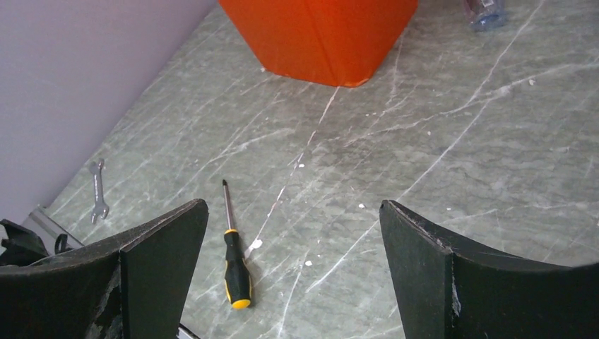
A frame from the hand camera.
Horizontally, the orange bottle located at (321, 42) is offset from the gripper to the right.
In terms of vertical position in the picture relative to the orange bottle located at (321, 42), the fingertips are further down.
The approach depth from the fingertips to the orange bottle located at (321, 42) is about 0.325 metres.
